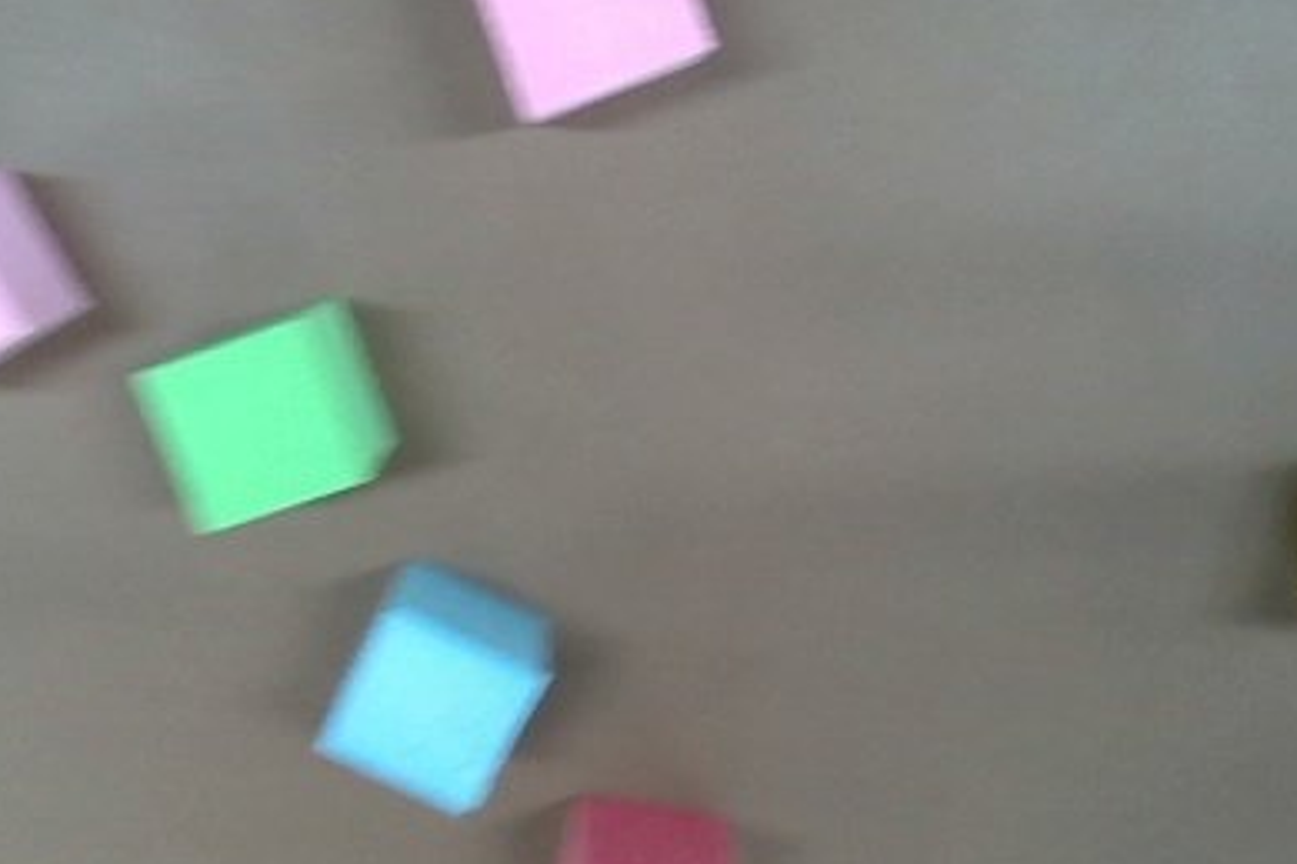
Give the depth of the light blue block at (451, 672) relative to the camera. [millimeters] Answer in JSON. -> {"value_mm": 461}
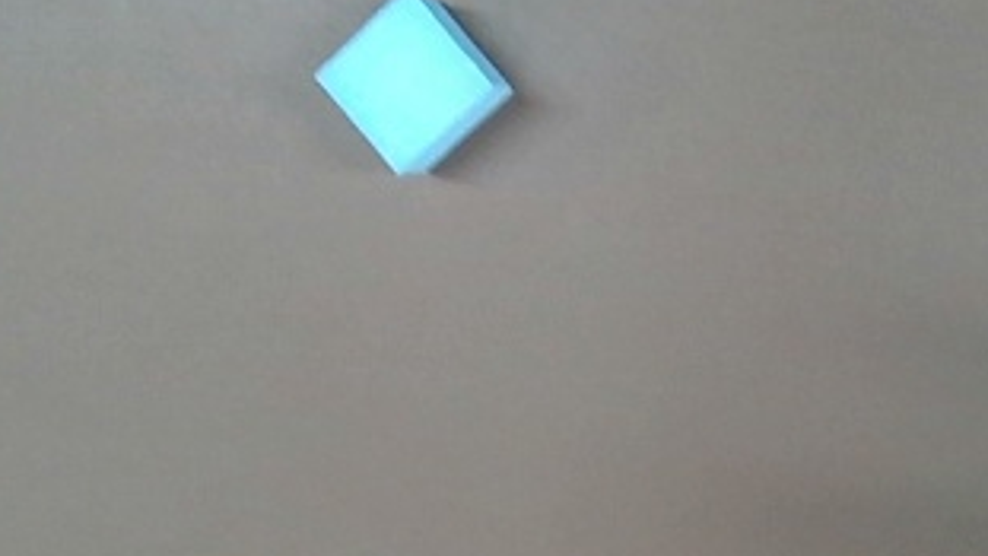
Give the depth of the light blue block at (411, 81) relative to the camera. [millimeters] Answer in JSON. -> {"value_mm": 559}
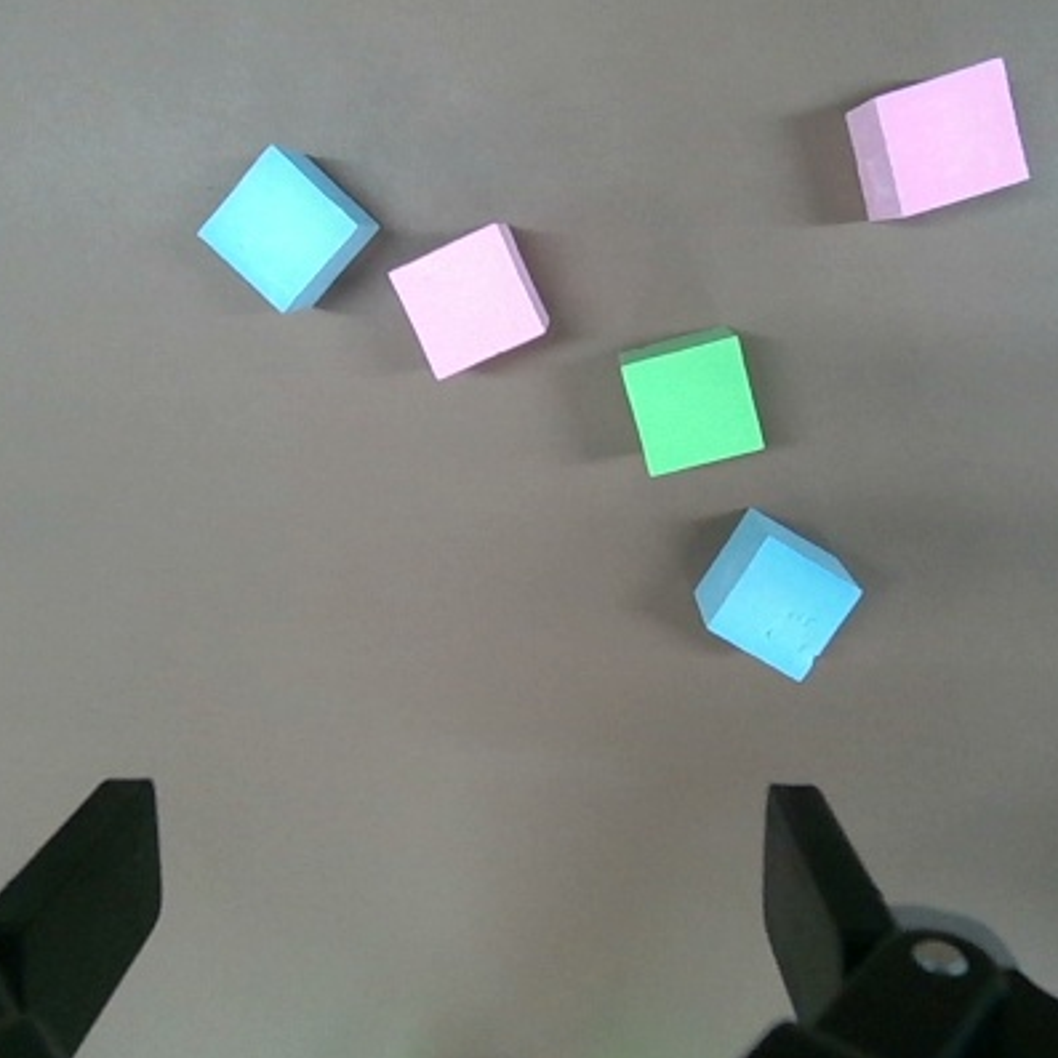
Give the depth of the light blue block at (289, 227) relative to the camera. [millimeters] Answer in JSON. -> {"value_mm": 521}
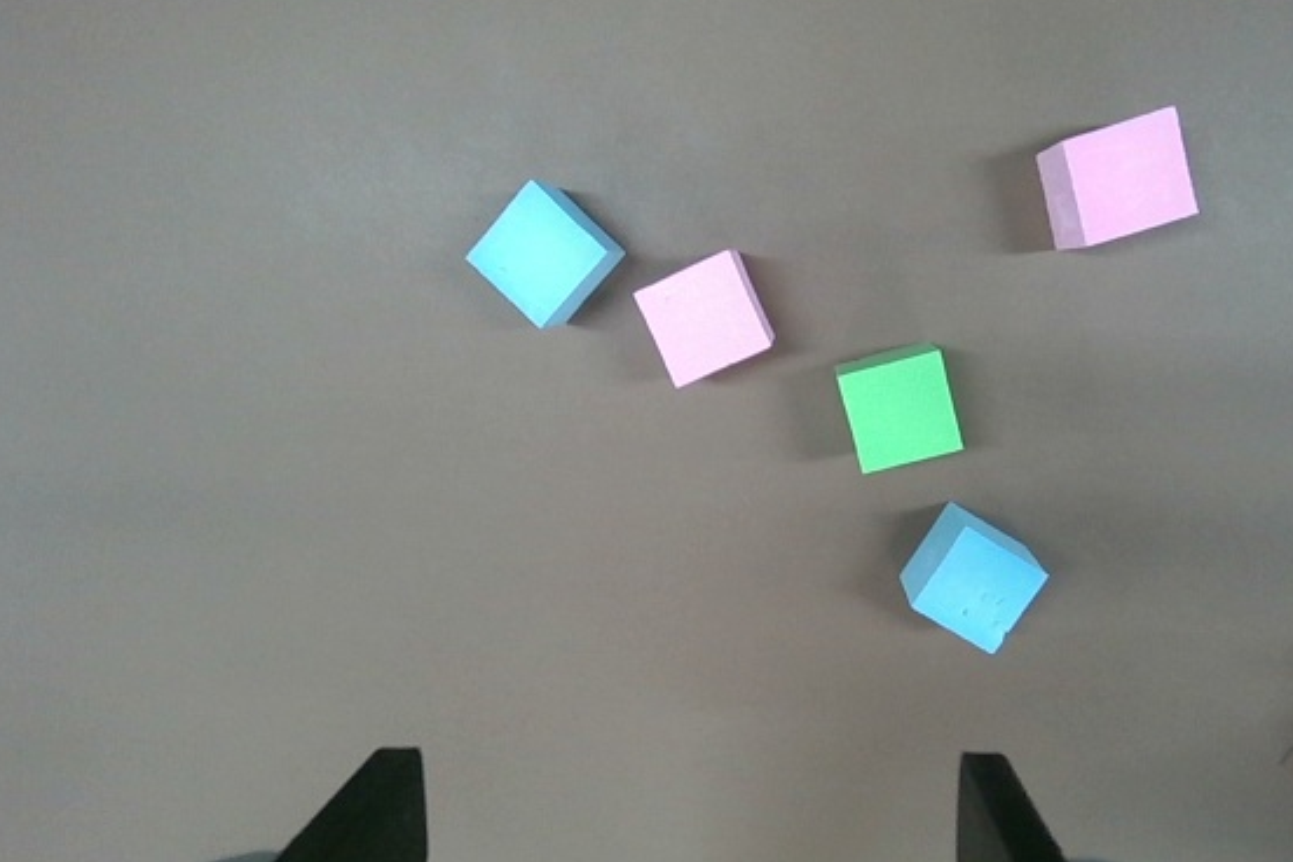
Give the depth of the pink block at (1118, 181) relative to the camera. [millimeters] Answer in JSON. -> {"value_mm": 495}
